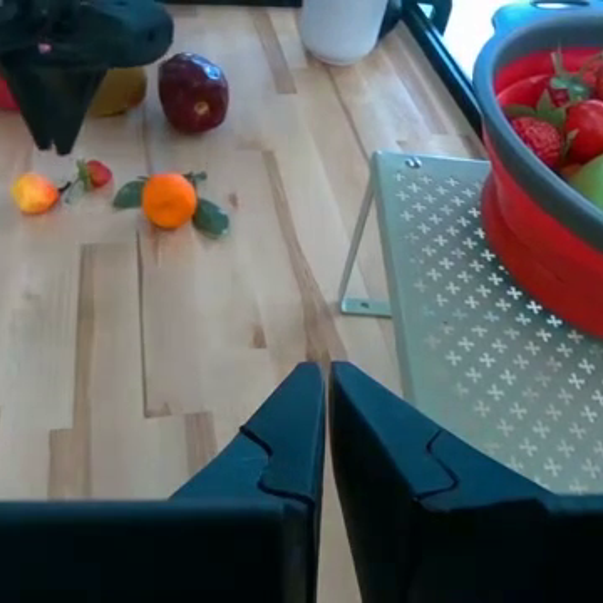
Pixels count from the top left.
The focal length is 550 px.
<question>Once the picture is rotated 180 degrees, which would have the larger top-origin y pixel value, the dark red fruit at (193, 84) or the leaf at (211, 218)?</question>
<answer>the dark red fruit</answer>
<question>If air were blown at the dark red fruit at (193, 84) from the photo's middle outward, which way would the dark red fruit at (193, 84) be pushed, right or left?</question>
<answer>left</answer>
